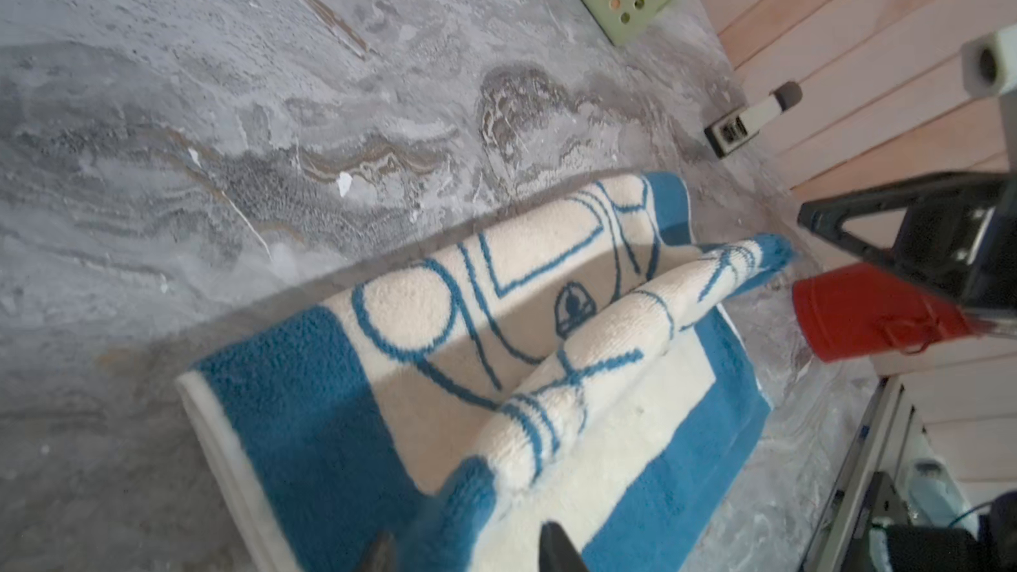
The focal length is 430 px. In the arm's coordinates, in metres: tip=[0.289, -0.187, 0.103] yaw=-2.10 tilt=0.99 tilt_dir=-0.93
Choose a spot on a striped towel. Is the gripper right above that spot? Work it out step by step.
Striped towel: pixel (521, 359)
Spot straight below the gripper: (359, 533)
Gap right in the picture ≈ 0.075 m
Gap up in the picture ≈ 0.069 m
Picture right, in the arm's axes = (cos(yaw), sin(yaw)) = (cos(-2.10), sin(-2.10)) = (-0.505, -0.863)
Picture up, in the arm's axes = (-sin(yaw), cos(yaw)) = (0.863, -0.505)
Move = gap right × picture right + gap up × picture up = 0.075 × (-0.505, -0.863) + 0.069 × (0.863, -0.505) = (0.022, -0.100) m
Goal = tip + move = (0.289, -0.187) + (0.022, -0.100) = (0.311, -0.287) m
Length of the move = √(0.022² + (-0.100)²) = 0.102 m
Lined up (within 0.02 m)? 0.102 ≥ 0.02, so no
